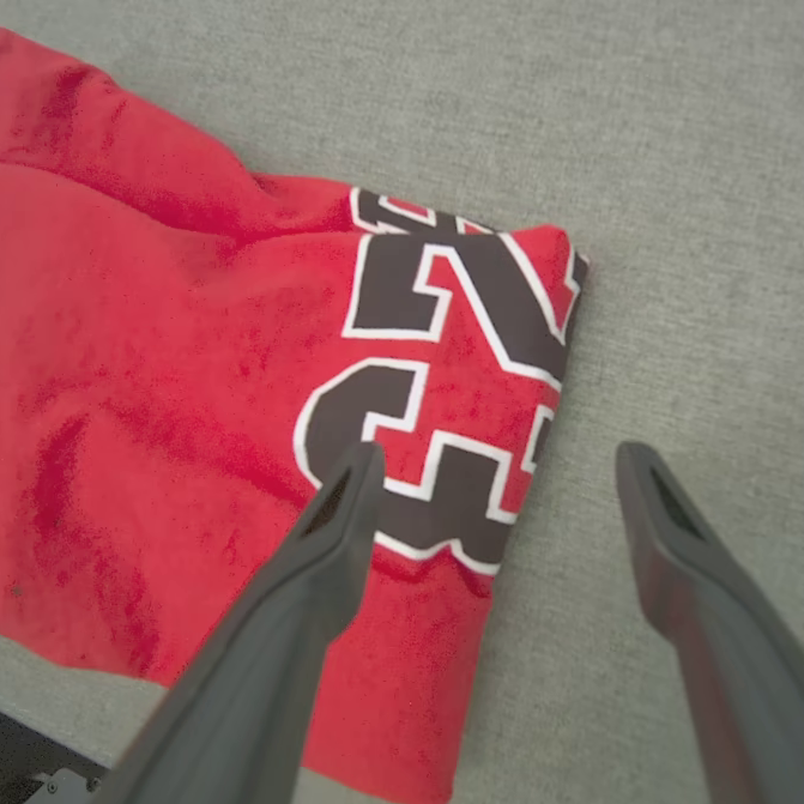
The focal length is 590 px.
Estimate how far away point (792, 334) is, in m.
0.163
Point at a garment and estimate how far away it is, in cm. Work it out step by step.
Location: (188, 319)
Opposite edges: (113, 671), (275, 176)
Span in the image = sqrt((275 - 113)^2 + (671 - 176)^2) = 521 px
Physical span ≈ 15.7 cm
Depth = focal length * physical span / span in the image = 590 * 15.7 / 521 = 17.8 cm
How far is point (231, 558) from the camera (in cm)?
16.2
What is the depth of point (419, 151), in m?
0.190
